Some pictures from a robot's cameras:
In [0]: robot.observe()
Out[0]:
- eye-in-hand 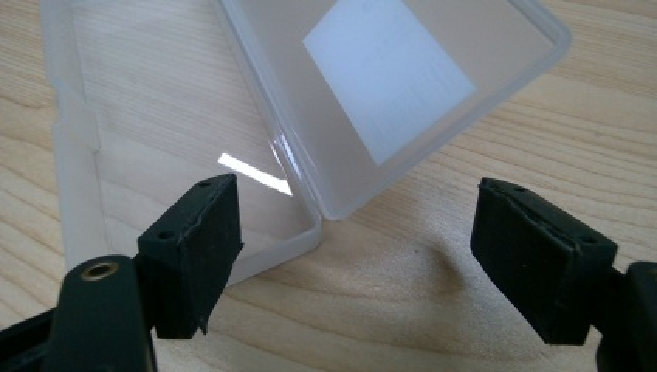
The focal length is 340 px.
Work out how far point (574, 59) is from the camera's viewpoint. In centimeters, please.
Roughly 15.3 cm.
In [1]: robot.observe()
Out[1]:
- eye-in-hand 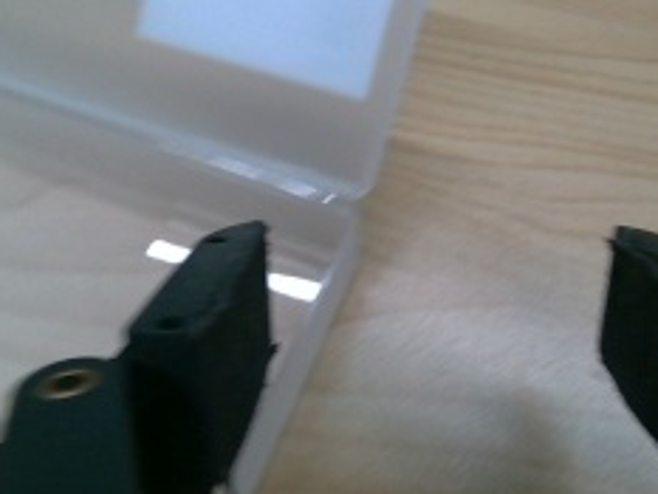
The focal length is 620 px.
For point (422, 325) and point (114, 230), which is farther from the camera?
Point (114, 230).
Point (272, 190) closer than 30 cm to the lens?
Yes.
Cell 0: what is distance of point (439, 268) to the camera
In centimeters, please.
Roughly 11.2 cm.
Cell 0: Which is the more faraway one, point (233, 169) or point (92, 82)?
Point (92, 82).
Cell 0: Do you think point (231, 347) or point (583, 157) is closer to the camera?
Point (231, 347).
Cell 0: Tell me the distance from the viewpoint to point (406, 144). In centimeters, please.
Roughly 9.5 cm.
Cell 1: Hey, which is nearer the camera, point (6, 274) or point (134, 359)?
Point (134, 359).
